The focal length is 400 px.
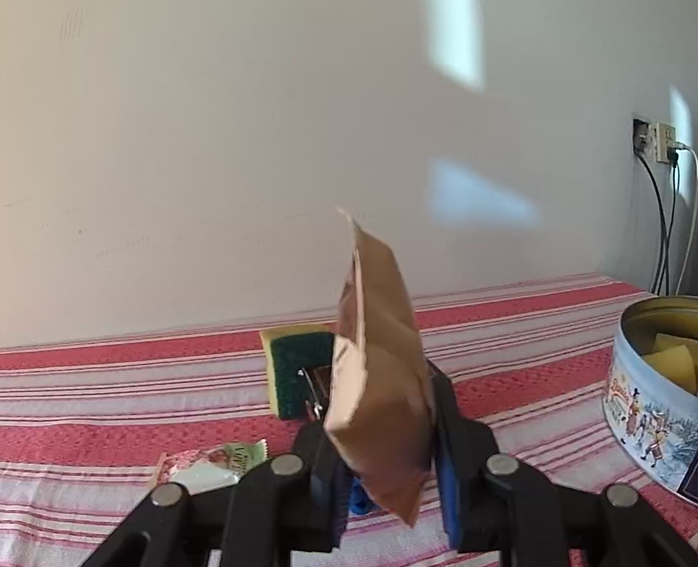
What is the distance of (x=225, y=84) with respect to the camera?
1.281ft

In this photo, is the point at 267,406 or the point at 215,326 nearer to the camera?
the point at 267,406

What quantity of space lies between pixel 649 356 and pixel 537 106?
1.345 feet

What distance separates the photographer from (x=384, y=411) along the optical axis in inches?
2.99

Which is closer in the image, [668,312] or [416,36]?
[668,312]

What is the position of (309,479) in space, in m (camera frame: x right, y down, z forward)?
(-0.009, 0.040, 0.074)

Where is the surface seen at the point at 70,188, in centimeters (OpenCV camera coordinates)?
(-33.0, -11.1, 37.2)

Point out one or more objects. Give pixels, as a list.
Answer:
- bench [48, 429]

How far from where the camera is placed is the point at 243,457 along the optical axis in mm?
220

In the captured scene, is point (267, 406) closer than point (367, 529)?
No

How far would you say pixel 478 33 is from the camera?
0.440 m

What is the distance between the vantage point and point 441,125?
1.534 ft

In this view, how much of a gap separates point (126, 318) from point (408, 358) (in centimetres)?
45.1

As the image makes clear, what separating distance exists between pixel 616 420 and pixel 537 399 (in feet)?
0.228

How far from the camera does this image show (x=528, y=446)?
0.227 metres

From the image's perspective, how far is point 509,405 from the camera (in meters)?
0.274

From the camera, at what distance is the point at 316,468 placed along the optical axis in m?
0.075

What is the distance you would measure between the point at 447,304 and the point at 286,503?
17.44 inches
